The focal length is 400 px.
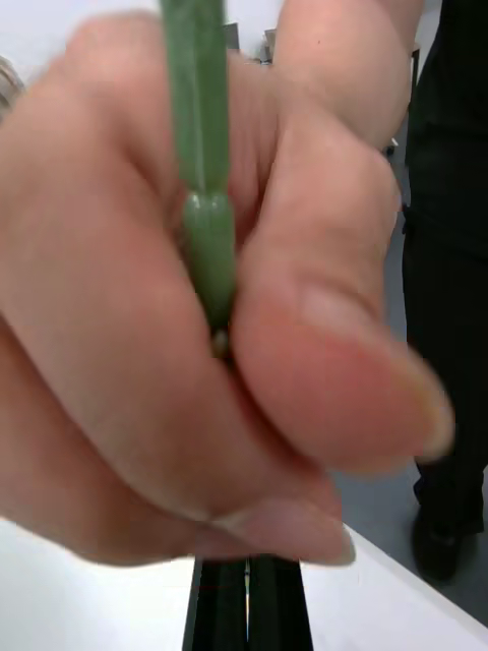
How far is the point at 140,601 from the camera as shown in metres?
0.347

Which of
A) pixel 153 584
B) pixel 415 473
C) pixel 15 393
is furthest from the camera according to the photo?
pixel 415 473

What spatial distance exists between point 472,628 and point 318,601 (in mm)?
112

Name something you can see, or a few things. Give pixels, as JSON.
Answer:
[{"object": "thin green plastic flower stem", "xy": [199, 121]}]

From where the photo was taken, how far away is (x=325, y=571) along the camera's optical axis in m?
0.340

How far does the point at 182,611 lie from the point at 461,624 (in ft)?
0.717

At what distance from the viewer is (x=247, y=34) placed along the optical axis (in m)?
2.404

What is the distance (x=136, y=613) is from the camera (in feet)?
1.115

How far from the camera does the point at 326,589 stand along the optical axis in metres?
0.329

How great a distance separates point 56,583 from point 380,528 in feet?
3.137

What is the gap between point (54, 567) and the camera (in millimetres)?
383

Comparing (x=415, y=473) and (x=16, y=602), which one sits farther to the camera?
(x=415, y=473)

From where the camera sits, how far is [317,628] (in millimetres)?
311

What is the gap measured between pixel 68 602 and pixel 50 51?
2.223m

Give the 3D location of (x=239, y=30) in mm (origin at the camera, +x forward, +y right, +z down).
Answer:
(2373, 3, -1783)

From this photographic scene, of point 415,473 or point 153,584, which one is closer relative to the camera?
point 153,584

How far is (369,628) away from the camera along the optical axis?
30.5 centimetres

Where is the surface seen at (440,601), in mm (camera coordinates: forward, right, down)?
(309, 158, 215)
